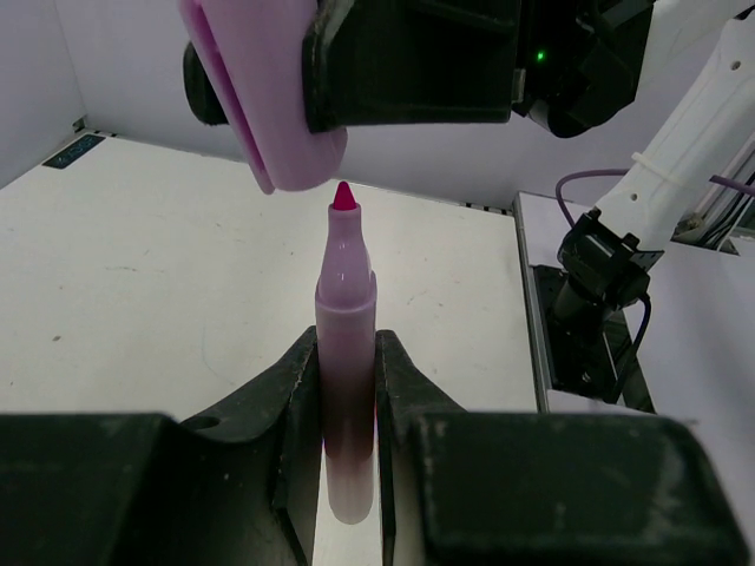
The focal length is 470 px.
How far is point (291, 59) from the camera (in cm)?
7.4
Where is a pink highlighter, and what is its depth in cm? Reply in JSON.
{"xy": [347, 285], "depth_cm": 10.4}
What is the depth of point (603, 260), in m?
0.454
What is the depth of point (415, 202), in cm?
71.6
